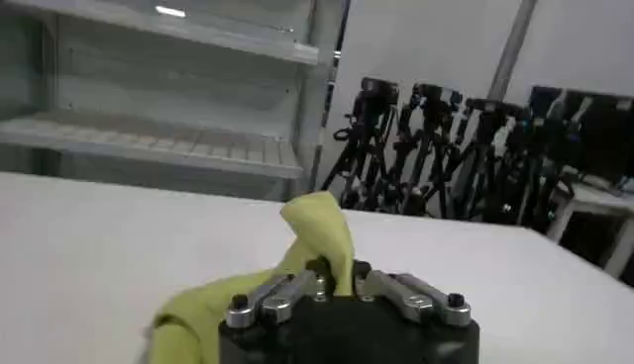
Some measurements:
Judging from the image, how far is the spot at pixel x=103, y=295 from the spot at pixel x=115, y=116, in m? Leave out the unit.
1.11
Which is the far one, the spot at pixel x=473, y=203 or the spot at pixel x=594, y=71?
spot at pixel x=594, y=71
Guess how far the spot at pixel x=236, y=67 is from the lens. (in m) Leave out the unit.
1.28
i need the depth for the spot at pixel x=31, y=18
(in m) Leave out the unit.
1.06
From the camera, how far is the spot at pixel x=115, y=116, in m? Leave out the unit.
1.22
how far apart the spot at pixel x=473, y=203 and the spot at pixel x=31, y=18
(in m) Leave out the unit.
1.71
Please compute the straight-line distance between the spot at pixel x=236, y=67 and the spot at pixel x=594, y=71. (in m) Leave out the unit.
1.99
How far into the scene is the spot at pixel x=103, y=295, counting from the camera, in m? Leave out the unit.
0.33
